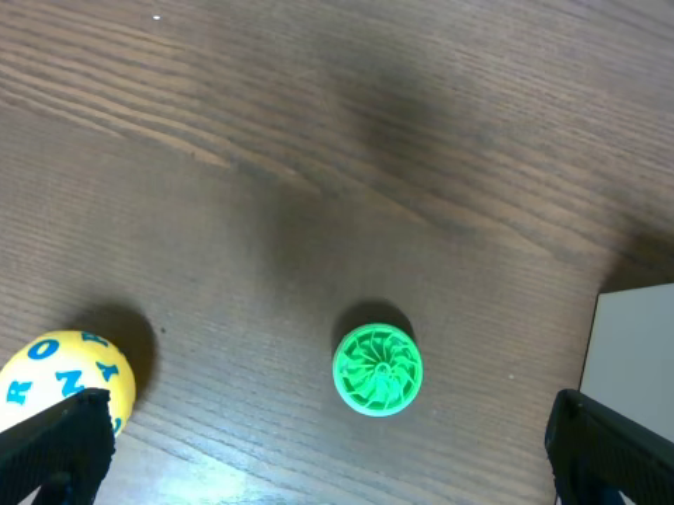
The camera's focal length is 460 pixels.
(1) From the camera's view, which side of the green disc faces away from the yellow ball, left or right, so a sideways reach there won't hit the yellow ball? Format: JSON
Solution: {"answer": "right"}
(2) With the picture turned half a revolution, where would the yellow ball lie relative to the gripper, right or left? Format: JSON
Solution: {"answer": "right"}
